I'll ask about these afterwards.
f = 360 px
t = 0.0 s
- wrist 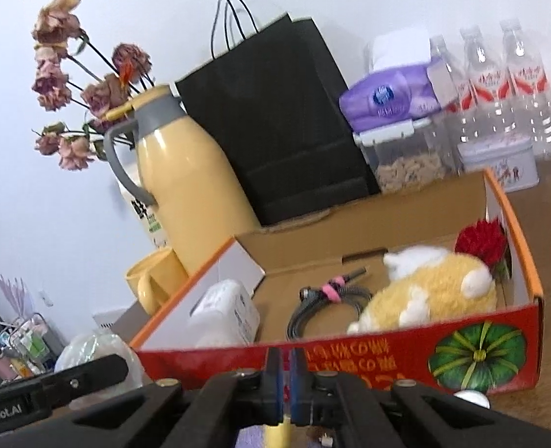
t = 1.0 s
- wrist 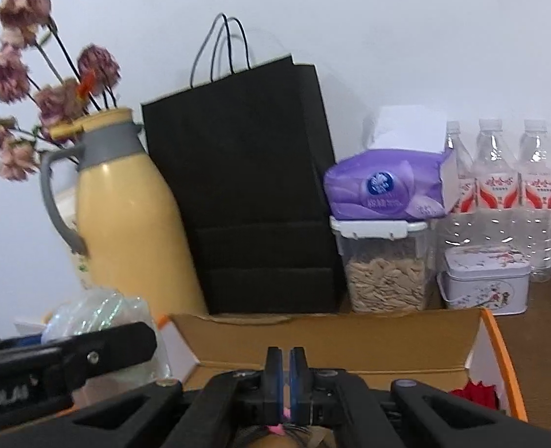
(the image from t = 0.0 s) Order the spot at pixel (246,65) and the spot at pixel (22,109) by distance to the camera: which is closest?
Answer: the spot at pixel (246,65)
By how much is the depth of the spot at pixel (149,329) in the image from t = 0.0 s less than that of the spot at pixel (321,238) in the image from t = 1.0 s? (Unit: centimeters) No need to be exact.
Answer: 11 centimeters
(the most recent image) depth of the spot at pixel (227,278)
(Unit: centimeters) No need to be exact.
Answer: 52 centimeters
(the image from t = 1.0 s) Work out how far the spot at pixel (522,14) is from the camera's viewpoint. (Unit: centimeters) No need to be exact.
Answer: 36 centimeters
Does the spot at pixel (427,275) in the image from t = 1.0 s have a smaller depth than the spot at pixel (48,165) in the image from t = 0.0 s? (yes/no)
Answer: yes
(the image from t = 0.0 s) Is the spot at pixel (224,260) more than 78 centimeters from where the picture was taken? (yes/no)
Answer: no
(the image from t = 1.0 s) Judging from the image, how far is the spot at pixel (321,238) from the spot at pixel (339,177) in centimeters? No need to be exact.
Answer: 8 centimeters
